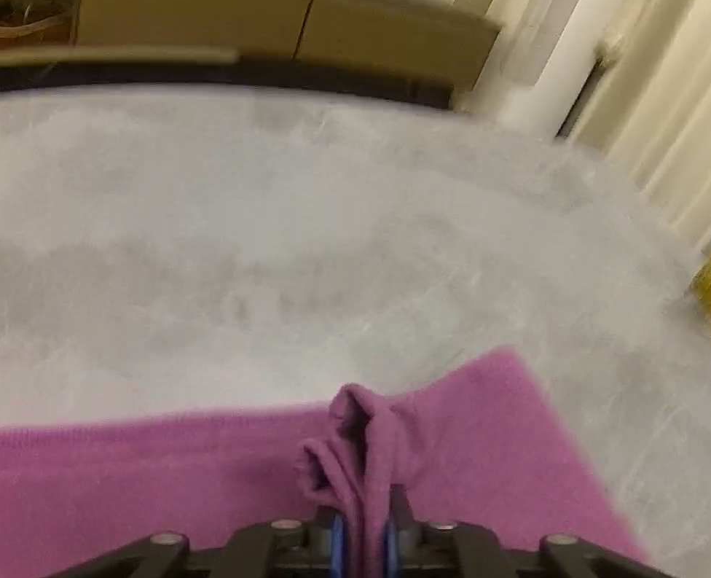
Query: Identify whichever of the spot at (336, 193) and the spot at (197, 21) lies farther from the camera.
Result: the spot at (197, 21)
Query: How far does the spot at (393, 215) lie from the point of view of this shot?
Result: 32.1cm
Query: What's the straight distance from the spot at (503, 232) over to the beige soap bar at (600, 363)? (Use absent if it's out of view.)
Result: absent
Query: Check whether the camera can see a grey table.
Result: yes
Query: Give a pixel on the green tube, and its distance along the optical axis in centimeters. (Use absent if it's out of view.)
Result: absent
